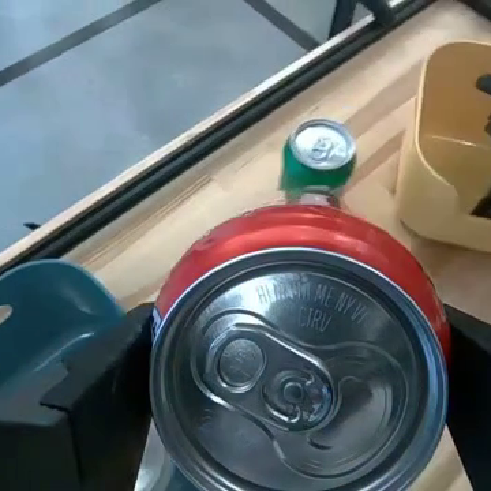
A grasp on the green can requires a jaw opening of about 61 mm.
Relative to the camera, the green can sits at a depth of 383 mm.
